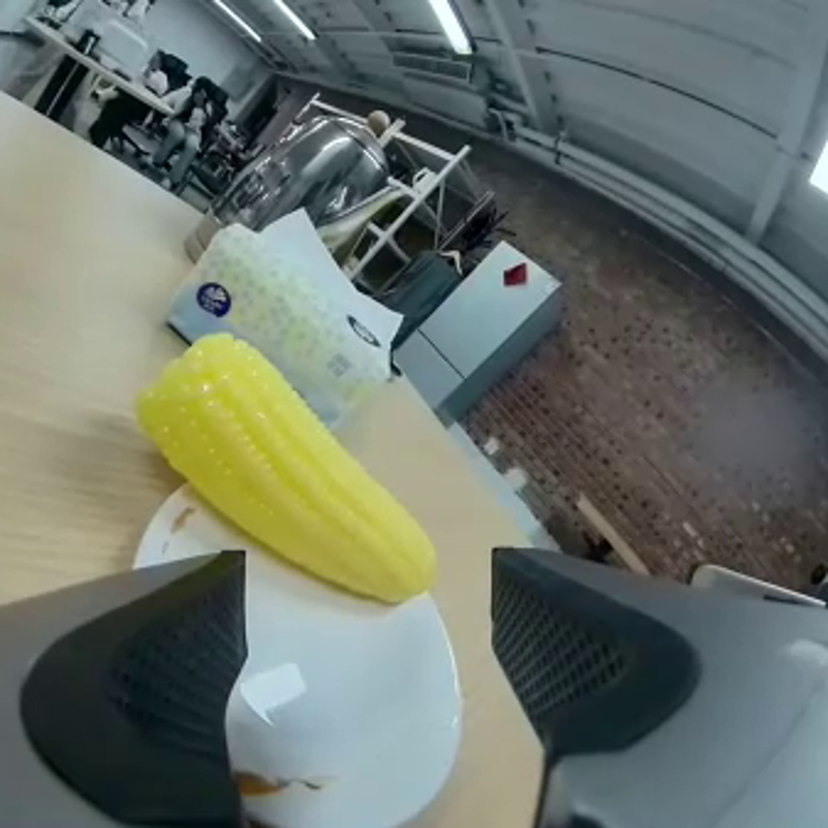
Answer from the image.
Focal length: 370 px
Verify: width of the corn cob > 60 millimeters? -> No
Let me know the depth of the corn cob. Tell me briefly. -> 118 millimeters or so.
